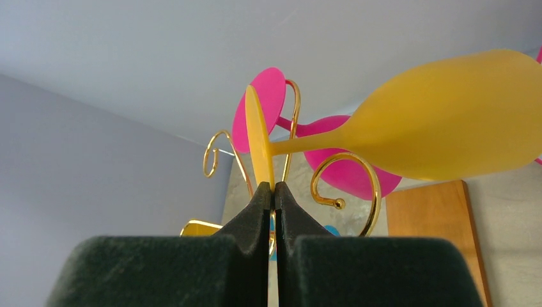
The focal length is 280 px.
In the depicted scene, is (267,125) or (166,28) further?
(166,28)

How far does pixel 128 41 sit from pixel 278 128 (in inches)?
15.86

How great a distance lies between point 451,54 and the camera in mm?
431

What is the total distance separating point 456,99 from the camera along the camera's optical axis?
13.9cm

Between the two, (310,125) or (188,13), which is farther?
(188,13)

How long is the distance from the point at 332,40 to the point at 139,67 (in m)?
0.404

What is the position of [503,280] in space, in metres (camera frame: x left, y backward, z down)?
(-0.280, -0.337, 0.150)

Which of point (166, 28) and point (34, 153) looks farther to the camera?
point (34, 153)

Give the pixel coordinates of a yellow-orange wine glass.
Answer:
[448,121]

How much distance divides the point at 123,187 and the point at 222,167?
332 mm

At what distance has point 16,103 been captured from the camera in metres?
0.694

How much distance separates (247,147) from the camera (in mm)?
220

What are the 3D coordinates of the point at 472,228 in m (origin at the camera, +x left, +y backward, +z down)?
(-0.261, -0.365, 0.093)

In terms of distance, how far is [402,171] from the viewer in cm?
15.9

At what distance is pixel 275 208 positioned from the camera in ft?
0.360

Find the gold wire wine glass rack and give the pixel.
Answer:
(376,197)

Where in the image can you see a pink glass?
[268,96]

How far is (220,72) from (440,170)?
0.487 metres

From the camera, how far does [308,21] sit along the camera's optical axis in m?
0.405

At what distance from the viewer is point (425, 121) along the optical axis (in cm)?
14.1
